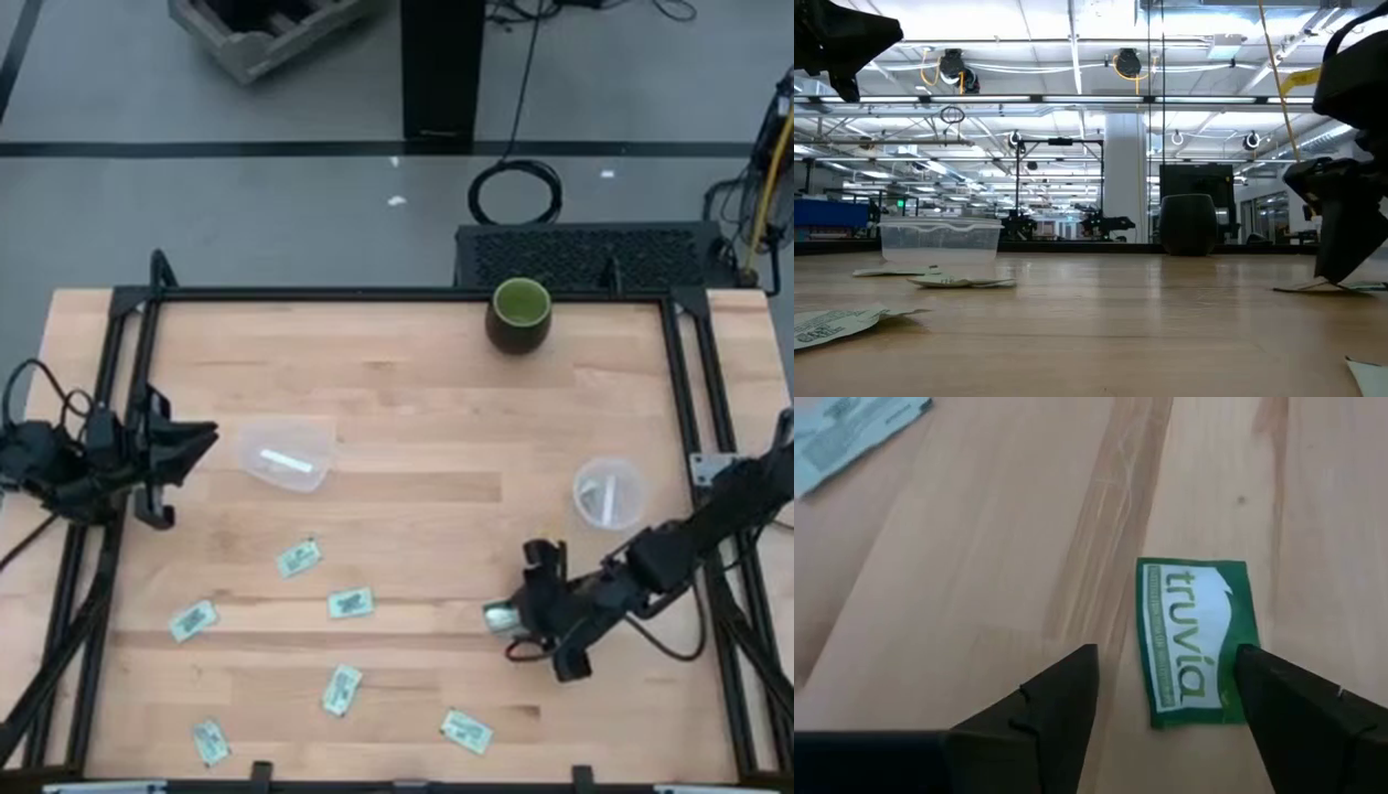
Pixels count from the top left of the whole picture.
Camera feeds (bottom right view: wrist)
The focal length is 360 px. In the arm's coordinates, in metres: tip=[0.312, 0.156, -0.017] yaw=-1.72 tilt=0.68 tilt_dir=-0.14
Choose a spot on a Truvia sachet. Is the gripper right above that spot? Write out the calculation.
Truvia sachet: pixel (1197, 644)
Going straight down, the gripper lands at: (1165, 657)
Error right in the picture ≈ 0.009 m
Error up in the picture ≈ 0.002 m
Picture right, in the arm's axes = (cos(yaw), sin(yaw)) = (cos(-1.72), sin(-1.72)) = (-0.149, -0.989)
Picture up, in the arm's axes = (-sin(yaw), cos(yaw)) = (0.989, -0.149)
Move = error right · picture right + error up · picture up = 0.009 · (-0.149, -0.989) + 0.002 · (0.989, -0.149) = (0.001, -0.009) m
New position = tip + move = (0.312, 0.156) + (0.001, -0.009) = (0.313, 0.147) m
Length of the move = √(0.001² + (-0.009)²) = 0.009 m
Lined up (within 0.02 m)? 0.009 < 0.02, so yes
